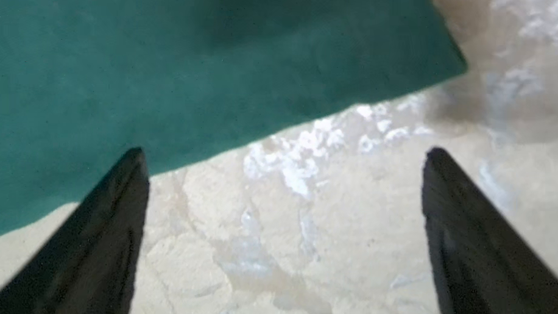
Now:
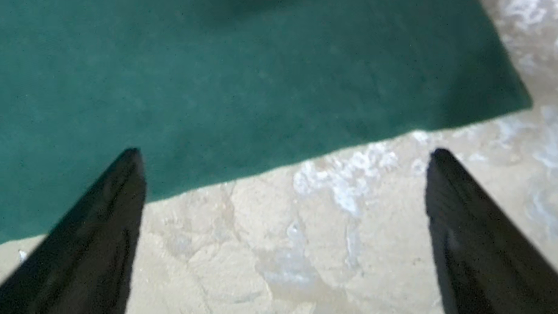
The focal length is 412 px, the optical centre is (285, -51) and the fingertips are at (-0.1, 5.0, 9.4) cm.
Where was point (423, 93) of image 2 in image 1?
[361, 64]
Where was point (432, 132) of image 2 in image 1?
[375, 105]
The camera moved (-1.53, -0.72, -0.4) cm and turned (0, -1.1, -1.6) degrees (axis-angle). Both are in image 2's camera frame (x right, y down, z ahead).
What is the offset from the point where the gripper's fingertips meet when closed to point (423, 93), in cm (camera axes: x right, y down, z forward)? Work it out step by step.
Same point in image 1: (361, 64)
Lens distortion: small
Without the rotation = (361, 64) rotated by (0, 1.1, 1.6) degrees = (366, 67)
Parallax in x = 366 − 423 = -57 px
Pixels from centre = 366 − 285 = 81 px
Depth = (focal length × move right − pixels from centre × move ahead) / parallax = (412 × (-1.53) − 81 × (-0.4)) / (-57) = (-630.36 − (-32.4)) / (-57) = -597.96 / (-57) = 10.5 cm
Right of the camera ≈ 3.5 cm
Down from the camera ≈ 3.4 cm
Offset = (right, down, depth) − fingertips = (3.5, 3.4, 10.5) − (-0.1, 5.0, 9.4) = (3.6, -1.6, 1.1) cm
If I closed now, would that point be between the fingertips? no
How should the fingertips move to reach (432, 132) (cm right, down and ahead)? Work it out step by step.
Same point in image 1: (375, 105)
Lens distortion: small
Without the rotation = (375, 105) rotated by (0, 1.1, 1.6) degrees = (379, 108)
Parallax in x = 379 − 432 = -53 px
Pixels from centre = 379 − 285 = 94 px
Depth = (focal length × move right − pixels from centre × move ahead) / parallax = (412 × (-1.53) − 94 × (-0.4)) / (-53) = (-630.36 − (-37.6)) / (-53) = -592.76 / (-53) = 11.2 cm
Right of the camera ≈ 4.0 cm
Down from the camera ≈ 4.7 cm
Offset = (right, down, depth) − fingertips = (4.0, 4.7, 11.2) − (-0.1, 5.0, 9.4) = (4.1, -0.3, 1.8) cm
If I closed now, would that point be between the fingertips? no
